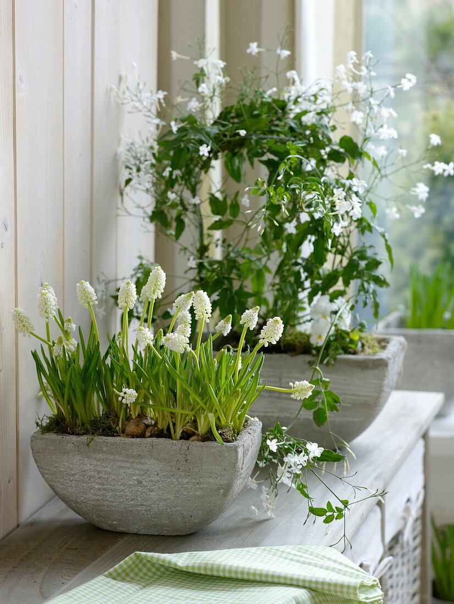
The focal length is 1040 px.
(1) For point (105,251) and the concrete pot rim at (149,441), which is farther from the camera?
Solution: Point (105,251).
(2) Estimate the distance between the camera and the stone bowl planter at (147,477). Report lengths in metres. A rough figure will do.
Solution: 1.1 m.
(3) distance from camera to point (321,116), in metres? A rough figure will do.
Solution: 1.4 m.
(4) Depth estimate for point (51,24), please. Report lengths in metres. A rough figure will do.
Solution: 1.3 m.
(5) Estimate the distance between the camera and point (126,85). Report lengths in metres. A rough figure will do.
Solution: 1.5 m.
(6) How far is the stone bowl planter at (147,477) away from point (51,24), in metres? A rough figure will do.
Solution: 0.6 m.
